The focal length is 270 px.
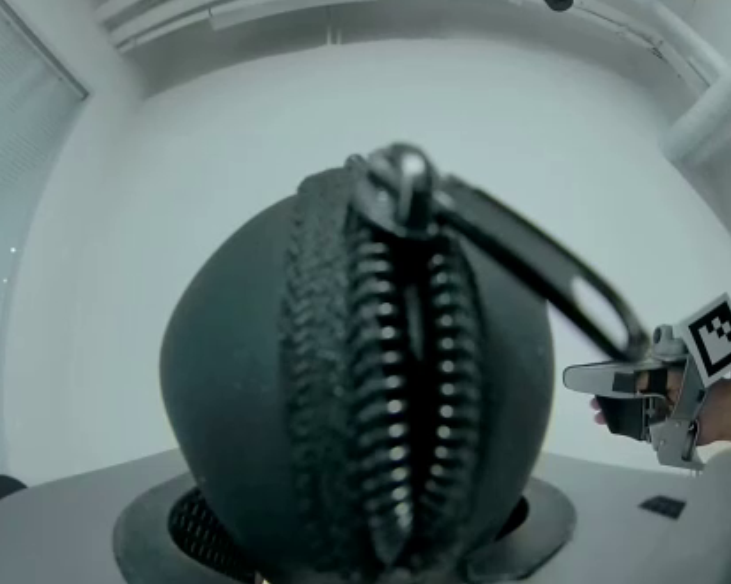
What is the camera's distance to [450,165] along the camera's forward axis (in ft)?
2.750

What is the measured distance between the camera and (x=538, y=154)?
85.0 centimetres

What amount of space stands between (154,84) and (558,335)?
2.462 metres

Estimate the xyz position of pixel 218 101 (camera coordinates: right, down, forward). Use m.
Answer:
(-0.690, -0.928, 1.030)

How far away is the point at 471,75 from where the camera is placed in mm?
993

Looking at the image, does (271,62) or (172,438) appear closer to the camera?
(172,438)

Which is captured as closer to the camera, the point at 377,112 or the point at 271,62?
the point at 377,112

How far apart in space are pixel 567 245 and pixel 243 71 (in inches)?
65.36

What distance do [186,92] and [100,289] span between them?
113.7 centimetres

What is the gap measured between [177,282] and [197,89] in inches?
45.52

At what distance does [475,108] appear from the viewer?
3.023ft

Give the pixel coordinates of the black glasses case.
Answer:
[241, 383]

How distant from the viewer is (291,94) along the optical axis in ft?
3.261

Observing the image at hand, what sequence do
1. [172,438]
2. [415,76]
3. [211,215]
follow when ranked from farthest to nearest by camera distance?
[415,76], [211,215], [172,438]

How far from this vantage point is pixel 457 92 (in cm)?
95.3

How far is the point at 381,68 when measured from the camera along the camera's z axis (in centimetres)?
102.2

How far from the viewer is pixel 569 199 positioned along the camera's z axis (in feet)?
2.607

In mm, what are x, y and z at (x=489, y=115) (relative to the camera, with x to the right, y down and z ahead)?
(494, -697, 910)
